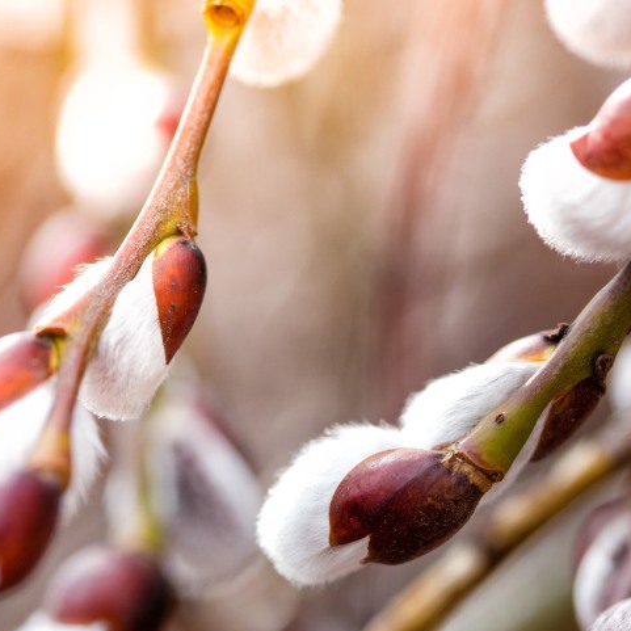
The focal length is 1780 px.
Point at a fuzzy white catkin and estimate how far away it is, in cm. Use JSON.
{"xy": [201, 499], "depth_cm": 13.5}
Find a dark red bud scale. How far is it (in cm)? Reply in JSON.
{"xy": [404, 503], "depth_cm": 9.4}
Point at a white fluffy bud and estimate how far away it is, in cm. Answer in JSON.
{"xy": [601, 203], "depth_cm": 9.3}
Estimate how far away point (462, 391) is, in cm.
9.7
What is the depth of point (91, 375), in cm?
9.9
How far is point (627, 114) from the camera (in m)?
0.093
